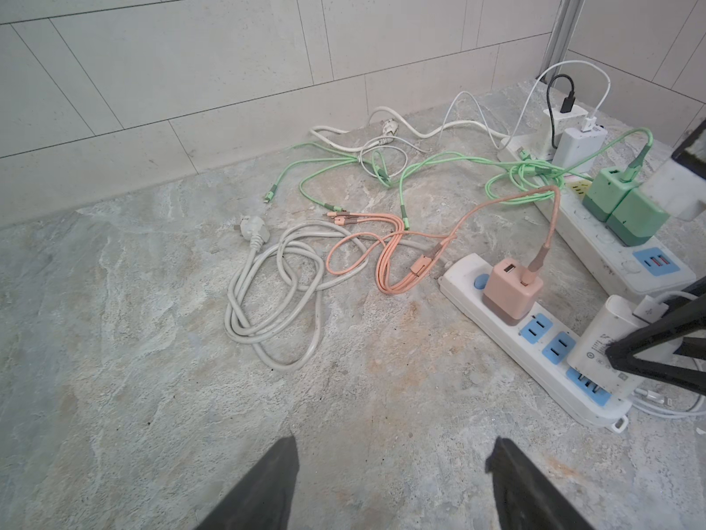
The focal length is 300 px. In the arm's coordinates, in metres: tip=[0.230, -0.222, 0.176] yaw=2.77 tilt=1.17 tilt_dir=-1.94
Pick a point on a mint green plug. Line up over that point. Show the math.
Mint green plug: pixel (637, 217)
Where the gripper would land: (397, 501)
Error right in the image ≈ 0.261 m
Error up in the image ≈ 0.228 m
Image right, in the arm's axes = (cos(yaw), sin(yaw)) = (cos(2.77), sin(2.77)) = (-0.932, 0.363)
Image up, in the arm's axes = (-sin(yaw), cos(yaw)) = (-0.363, -0.932)
Move = error right · image right + error up · image up = 0.261 · (-0.932, 0.363) + 0.228 · (-0.363, -0.932) = (-0.326, -0.118) m
New position = tip + move = (0.230, -0.222) + (-0.326, -0.118) = (-0.096, -0.340) m
Length of the move = √((-0.326)² + (-0.118)²) = 0.347 m
Lined up already (within 0.02 m)? 0.347 ≥ 0.02, so no
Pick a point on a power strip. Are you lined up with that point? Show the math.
Power strip: pixel (540, 341)
Where the gripper would land: (397, 501)
Error right in the image ≈ 0.131 m
Error up in the image ≈ 0.108 m
Image right, in the arm's axes = (cos(yaw), sin(yaw)) = (cos(2.77), sin(2.77)) = (-0.932, 0.363)
Image up, in the arm's axes = (-sin(yaw), cos(yaw)) = (-0.363, -0.932)
Move = error right · image right + error up · image up = 0.131 · (-0.932, 0.363) + 0.108 · (-0.363, -0.932) = (-0.161, -0.053) m
New position = tip + move = (0.230, -0.222) + (-0.161, -0.053) = (0.069, -0.275) m
Length of the move = √((-0.161)² + (-0.053)²) = 0.169 m
Lined up (within 0.02 m)? 0.169 ≥ 0.02, so no
